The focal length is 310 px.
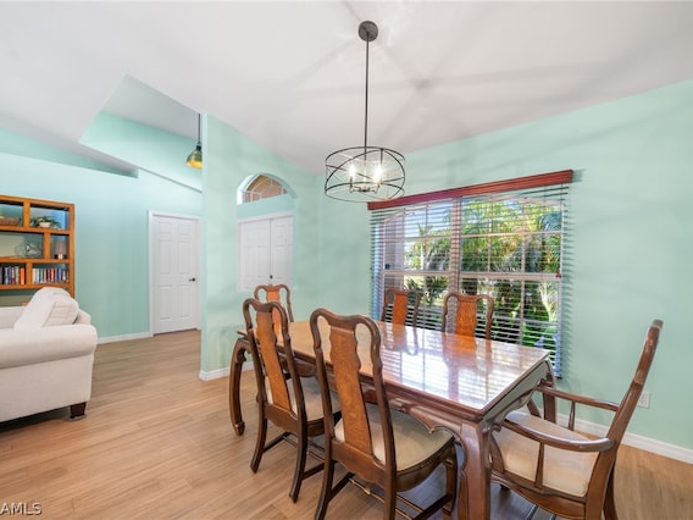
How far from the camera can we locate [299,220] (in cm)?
422

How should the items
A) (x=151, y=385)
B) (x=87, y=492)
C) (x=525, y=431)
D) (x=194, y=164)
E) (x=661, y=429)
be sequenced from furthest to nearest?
(x=194, y=164), (x=151, y=385), (x=661, y=429), (x=87, y=492), (x=525, y=431)

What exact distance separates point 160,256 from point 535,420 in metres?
5.54

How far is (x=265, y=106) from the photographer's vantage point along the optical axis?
122 inches

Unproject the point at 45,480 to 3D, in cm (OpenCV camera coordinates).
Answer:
(-173, 127, 180)

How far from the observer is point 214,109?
3.23m

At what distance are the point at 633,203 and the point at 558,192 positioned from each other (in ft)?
1.53

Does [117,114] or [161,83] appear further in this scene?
[117,114]

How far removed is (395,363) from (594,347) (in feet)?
5.73

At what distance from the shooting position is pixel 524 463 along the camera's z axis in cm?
129

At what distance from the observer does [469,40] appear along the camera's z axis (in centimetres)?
203

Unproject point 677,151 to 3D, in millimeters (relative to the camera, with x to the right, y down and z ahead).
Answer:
(2182, -711, 2082)

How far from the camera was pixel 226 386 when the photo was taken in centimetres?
320

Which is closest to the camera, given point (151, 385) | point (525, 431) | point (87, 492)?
point (525, 431)

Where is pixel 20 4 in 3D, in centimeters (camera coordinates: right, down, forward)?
(-236, -185, 226)

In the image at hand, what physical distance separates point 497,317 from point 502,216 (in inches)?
35.6

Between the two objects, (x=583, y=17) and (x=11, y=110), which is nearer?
(x=583, y=17)

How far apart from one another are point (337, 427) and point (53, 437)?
2200 mm

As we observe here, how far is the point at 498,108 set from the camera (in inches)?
101

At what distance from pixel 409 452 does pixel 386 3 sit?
2.43 m

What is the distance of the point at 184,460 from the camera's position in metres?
2.00

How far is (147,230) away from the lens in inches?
200

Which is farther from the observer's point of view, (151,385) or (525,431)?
(151,385)
